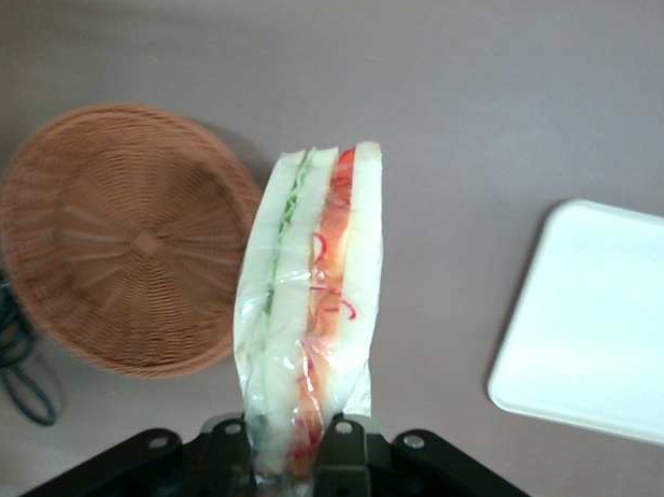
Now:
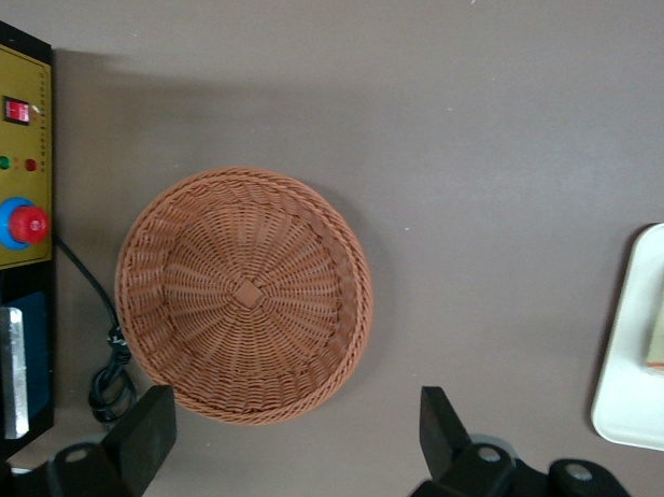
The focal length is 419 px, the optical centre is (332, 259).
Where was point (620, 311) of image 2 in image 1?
[527, 286]
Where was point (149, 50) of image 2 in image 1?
out of view
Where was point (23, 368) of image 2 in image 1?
out of view
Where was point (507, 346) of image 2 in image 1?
[414, 314]
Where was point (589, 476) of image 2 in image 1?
on the gripper
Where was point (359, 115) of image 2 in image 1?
[274, 56]
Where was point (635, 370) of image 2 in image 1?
[534, 344]
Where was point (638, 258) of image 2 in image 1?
[550, 235]
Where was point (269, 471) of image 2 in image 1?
[173, 421]
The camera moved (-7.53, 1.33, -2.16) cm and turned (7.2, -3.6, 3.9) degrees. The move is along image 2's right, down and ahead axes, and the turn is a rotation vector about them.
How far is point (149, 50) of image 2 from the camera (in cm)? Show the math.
In image 1: out of view, so can't triangulate
Depth: about 48.4 cm
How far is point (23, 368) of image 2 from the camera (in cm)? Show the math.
In image 1: out of view, so can't triangulate
Depth: about 45.2 cm
